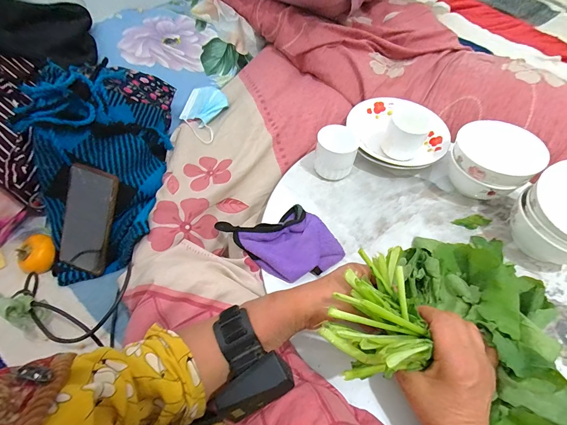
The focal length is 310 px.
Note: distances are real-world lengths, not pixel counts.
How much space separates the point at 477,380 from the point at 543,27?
4.356 ft

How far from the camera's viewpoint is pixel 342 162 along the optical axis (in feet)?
1.61

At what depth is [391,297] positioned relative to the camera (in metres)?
0.32

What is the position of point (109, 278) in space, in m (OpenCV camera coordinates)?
(-0.274, 0.105, 0.482)

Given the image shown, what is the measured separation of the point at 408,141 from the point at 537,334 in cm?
31.4

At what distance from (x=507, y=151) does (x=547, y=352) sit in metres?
0.28

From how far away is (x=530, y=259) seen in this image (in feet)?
1.45

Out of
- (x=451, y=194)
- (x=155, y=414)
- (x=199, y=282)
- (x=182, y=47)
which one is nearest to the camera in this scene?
(x=155, y=414)

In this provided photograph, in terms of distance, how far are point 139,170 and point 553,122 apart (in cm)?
68.8

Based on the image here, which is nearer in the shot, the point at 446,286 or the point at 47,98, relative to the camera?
the point at 446,286

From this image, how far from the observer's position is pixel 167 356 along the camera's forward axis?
0.928 ft

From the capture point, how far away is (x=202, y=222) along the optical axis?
46.8 cm

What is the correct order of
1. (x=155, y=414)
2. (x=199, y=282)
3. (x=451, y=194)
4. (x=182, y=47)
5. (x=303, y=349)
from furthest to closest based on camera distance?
(x=182, y=47)
(x=451, y=194)
(x=303, y=349)
(x=199, y=282)
(x=155, y=414)

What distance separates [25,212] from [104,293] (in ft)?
0.63

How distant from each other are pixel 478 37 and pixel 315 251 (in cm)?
104.3

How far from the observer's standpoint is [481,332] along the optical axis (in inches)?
12.51

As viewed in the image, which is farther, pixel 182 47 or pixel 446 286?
pixel 182 47

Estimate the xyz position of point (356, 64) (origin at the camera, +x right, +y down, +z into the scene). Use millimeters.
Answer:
(143, -289, 598)

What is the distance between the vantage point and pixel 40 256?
482 mm

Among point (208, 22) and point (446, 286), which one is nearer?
point (446, 286)

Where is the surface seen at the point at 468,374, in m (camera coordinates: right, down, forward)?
(0.161, 0.141, 0.267)

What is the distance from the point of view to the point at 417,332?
293mm

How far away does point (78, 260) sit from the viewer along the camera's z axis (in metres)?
0.52
